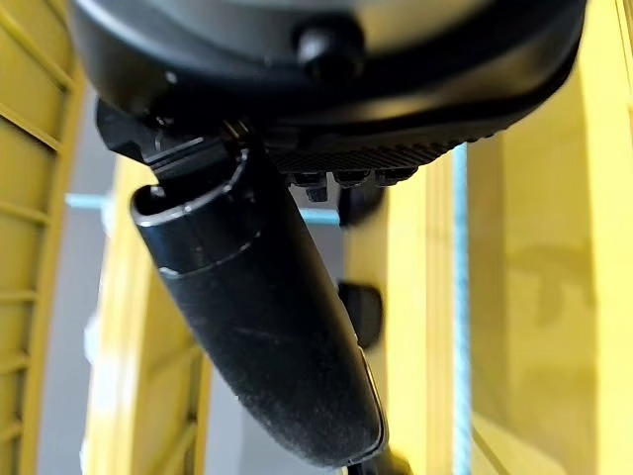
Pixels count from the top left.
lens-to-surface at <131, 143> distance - 6 cm
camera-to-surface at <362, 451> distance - 10 cm
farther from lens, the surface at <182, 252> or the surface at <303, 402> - The surface at <303, 402>
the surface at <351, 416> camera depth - 9 cm
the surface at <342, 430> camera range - 9 cm
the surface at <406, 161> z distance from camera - 8 cm
